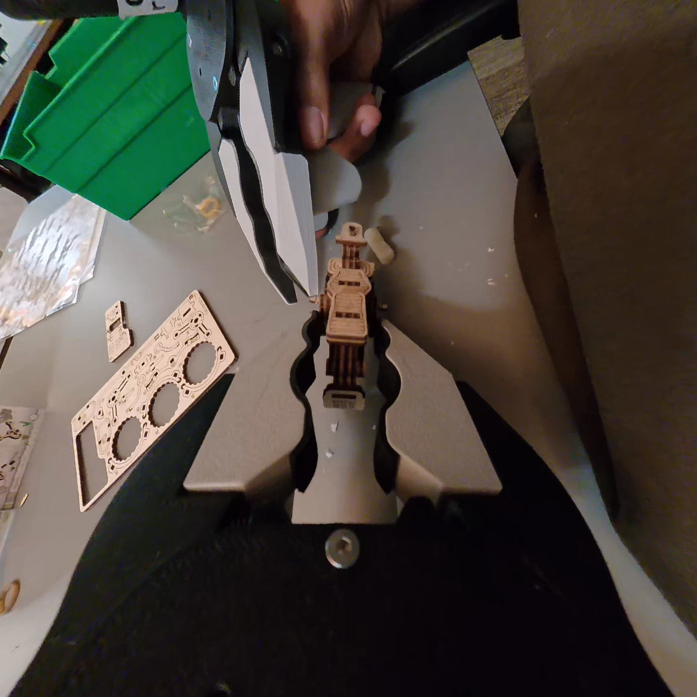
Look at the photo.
**In the actual world, point (639, 578) is how far from point (640, 188)?**
12.3 cm

**What's the depth of point (3, 152) in this frame?**
26.5 cm

**Compute the depth of point (634, 198) in camera coordinates.**
7.1 cm

**What's the distance to point (9, 226) from the camera position?**
180.3 cm

**Report the depth value at point (454, 195).**
17.8 cm

**Which one is more in the foreground, point (640, 188) or point (639, 578)?**
point (640, 188)

**What is the true 3D distance from point (9, 226) to point (541, 289)?**
283.9 cm

**Camera distance of point (541, 289)?**
12.8 cm

